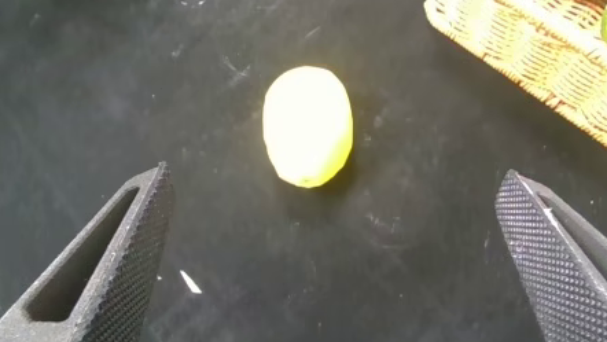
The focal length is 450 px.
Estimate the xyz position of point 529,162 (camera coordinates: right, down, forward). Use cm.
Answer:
(15.2, -0.5, 30.1)

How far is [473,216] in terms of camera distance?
294 mm

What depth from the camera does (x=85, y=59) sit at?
0.41m

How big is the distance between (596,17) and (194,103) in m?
0.31

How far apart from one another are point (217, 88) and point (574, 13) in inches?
10.84

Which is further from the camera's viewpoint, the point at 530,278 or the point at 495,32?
the point at 495,32

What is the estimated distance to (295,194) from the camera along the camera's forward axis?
1.057 feet

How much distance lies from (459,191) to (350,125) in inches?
3.38

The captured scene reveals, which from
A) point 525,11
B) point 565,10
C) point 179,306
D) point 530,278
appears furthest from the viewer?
point 565,10

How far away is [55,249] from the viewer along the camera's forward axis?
0.34 m

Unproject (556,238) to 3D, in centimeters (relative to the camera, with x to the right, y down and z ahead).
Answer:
(5.6, 1.5, 9.7)

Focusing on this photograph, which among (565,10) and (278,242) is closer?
(278,242)

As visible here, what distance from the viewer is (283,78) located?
312 mm

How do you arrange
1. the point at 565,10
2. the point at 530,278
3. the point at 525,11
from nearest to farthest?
the point at 530,278
the point at 525,11
the point at 565,10

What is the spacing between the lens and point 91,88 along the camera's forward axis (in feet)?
1.29

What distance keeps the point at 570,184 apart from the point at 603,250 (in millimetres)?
228

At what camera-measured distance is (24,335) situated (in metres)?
0.07

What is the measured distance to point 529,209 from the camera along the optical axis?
0.11m

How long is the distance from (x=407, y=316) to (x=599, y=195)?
5.74 inches

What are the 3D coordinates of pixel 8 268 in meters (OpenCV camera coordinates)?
(-0.232, 0.077, 0.343)

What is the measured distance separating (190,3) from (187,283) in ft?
0.81

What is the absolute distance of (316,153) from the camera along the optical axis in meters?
0.28
